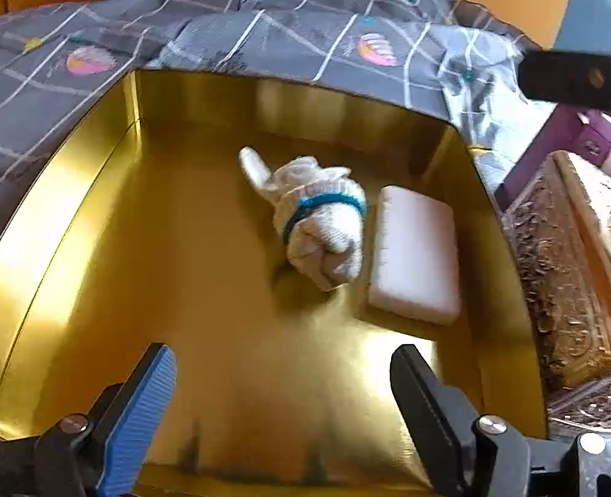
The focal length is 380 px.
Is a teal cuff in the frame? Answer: Yep
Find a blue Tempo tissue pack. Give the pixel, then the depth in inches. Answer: Blue Tempo tissue pack not visible
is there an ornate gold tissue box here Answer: Yep
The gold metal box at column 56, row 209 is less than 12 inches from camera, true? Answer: Yep
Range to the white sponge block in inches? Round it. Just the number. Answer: 9
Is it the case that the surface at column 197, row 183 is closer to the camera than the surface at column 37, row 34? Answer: Yep
